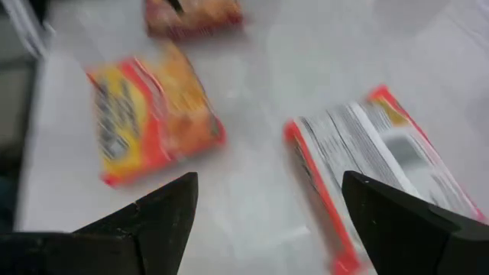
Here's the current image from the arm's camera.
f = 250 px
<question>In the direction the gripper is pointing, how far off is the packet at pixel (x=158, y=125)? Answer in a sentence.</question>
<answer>The forward distance from the fingertips along the approach axis to the packet at pixel (x=158, y=125) is 0.121 metres.</answer>
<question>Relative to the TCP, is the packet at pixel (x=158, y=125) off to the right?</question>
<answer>no</answer>
